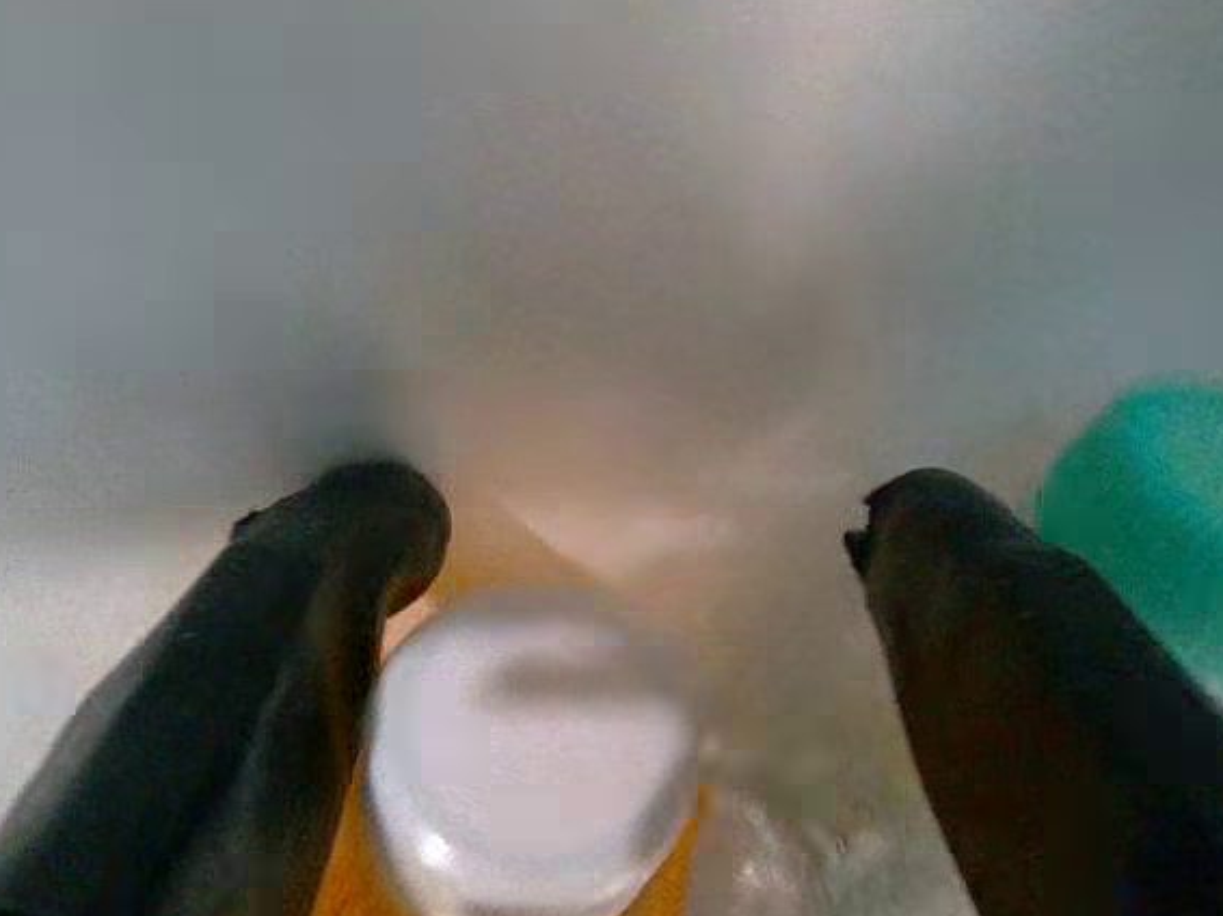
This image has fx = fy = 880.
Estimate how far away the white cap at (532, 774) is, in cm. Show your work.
Physical size ~ 3.0 cm
Endpoints: (368, 774), (694, 774)
Size in the image = 694 - 368 = 326 px
Distance from the camera = focal length * physical size / size in the image = 880 * 3.0 / 326 = 8.1 cm
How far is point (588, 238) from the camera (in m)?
0.084
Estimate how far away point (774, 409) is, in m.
0.097
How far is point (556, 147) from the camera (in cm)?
7.8
